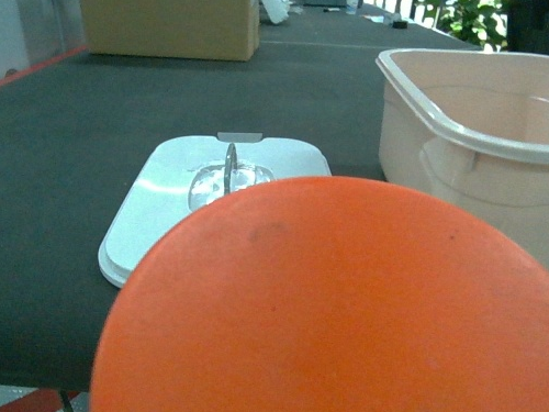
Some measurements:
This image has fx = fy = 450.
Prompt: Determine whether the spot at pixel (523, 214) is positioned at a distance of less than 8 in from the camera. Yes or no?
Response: No

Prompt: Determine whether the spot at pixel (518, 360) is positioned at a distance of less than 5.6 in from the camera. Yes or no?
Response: Yes

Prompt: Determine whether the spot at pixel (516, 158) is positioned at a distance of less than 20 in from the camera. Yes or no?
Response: Yes

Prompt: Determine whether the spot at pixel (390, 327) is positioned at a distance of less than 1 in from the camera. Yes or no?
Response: No

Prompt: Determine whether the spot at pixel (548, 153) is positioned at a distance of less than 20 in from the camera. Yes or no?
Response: Yes

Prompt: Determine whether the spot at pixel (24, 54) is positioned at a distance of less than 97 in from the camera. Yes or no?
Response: Yes

